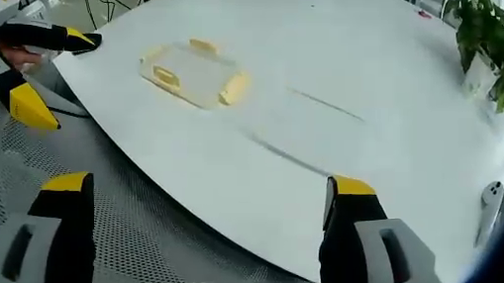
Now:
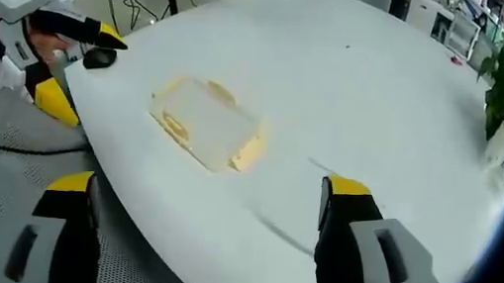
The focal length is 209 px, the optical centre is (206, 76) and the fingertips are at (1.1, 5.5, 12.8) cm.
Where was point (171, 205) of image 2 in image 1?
[172, 144]
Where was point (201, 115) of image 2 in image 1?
[187, 67]
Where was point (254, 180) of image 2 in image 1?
[244, 110]
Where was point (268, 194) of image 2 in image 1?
[260, 120]
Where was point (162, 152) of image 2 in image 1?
[156, 103]
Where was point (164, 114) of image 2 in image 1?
[155, 68]
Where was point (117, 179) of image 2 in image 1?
[118, 134]
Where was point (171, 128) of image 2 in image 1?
[162, 79]
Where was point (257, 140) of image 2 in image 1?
[240, 77]
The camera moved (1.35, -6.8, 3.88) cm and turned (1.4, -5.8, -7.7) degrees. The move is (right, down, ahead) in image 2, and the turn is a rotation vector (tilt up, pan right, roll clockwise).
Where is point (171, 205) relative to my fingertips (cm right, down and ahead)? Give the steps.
In image 1: (172, 144)
Lens distortion: too large to triangulate
Estimated depth ≈ 21.6 cm
Right of the camera ≈ -4.1 cm
Down from the camera ≈ 15.7 cm
Offset = (right, down, depth) - fingertips = (-4.1, 15.7, 21.6) - (1.1, 5.5, 12.8) = (-5.2, 10.2, 8.8) cm
Between the fingers? no
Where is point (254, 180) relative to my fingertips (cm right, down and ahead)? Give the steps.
In image 1: (244, 110)
Lens distortion: too large to triangulate
Estimated depth ≈ 23.5 cm
Right of the camera ≈ 6.2 cm
Down from the camera ≈ 13.2 cm
Offset = (right, down, depth) - fingertips = (6.2, 13.2, 23.5) - (1.1, 5.5, 12.8) = (5.1, 7.7, 10.7) cm
Between the fingers? no
